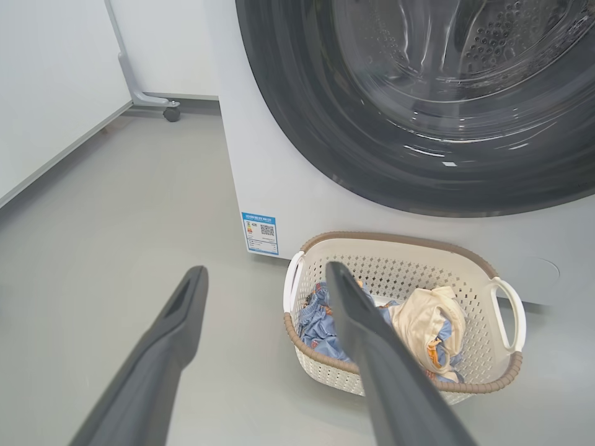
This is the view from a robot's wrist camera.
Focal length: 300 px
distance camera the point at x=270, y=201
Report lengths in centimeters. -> 51.9cm.
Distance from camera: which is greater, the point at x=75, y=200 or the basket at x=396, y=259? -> The point at x=75, y=200.
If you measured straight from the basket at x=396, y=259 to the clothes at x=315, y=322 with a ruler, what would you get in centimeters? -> 17.1cm.
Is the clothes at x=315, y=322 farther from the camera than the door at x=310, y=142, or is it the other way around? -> The clothes.
